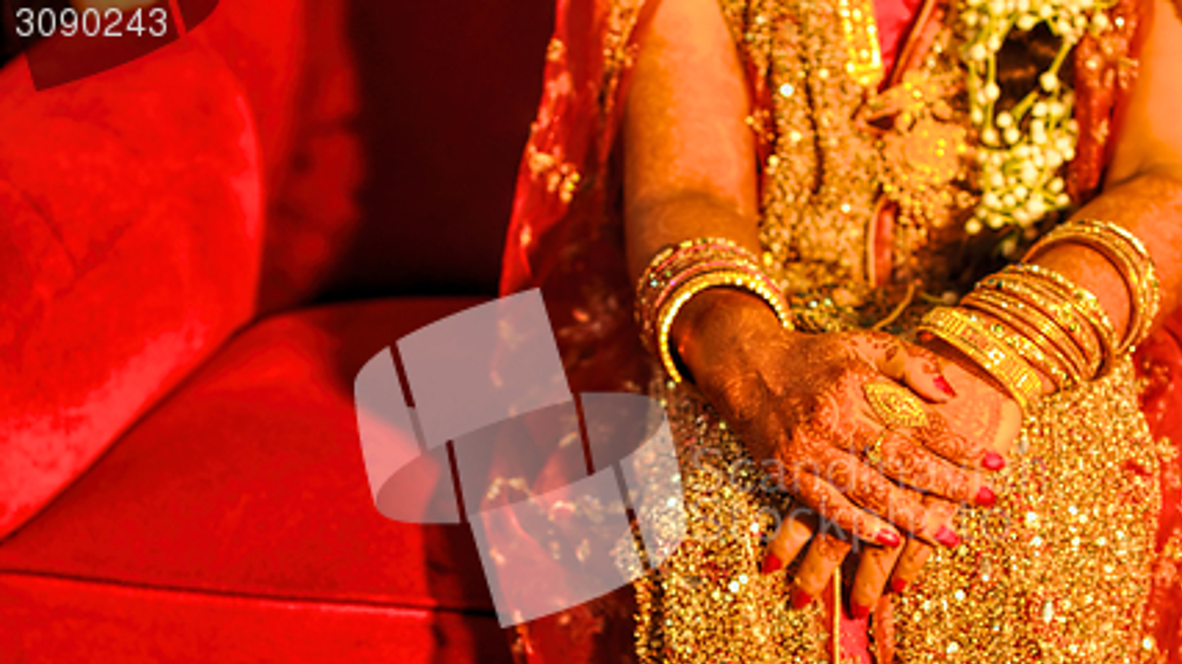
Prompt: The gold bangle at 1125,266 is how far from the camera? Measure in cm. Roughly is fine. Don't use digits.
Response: Sixty-three centimetres

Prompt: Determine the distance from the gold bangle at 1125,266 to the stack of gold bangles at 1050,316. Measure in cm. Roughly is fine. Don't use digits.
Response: Six centimetres

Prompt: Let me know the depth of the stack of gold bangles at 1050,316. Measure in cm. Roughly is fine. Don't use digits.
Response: Sixty-one centimetres

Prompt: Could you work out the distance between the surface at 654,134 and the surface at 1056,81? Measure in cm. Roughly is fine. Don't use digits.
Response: Twenty-three centimetres

